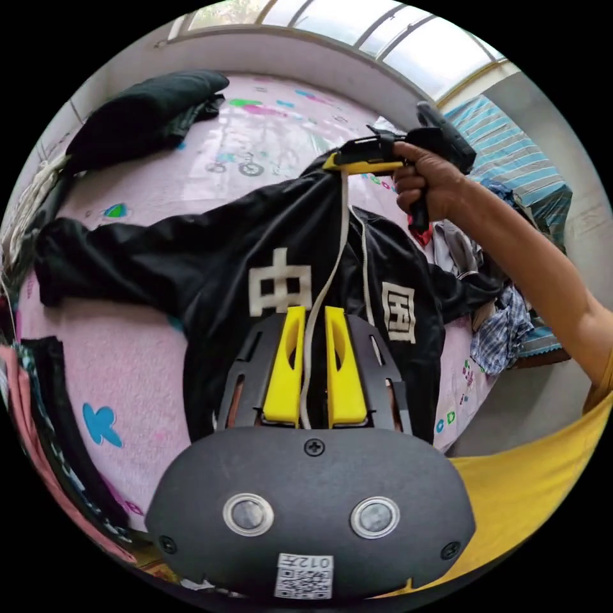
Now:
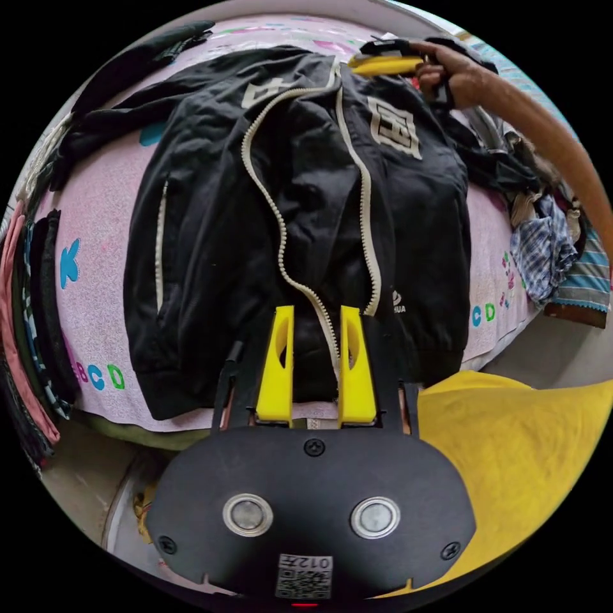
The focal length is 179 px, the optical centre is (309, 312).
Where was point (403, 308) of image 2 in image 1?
hidden
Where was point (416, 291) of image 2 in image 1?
hidden
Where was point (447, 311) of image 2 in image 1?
hidden
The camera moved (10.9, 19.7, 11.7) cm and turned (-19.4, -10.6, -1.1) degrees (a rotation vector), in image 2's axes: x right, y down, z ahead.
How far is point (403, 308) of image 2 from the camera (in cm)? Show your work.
In image 1: hidden, so can't triangulate
Estimated depth: about 20.5 cm
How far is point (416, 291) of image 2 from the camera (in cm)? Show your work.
In image 1: hidden, so can't triangulate
Estimated depth: about 20.1 cm
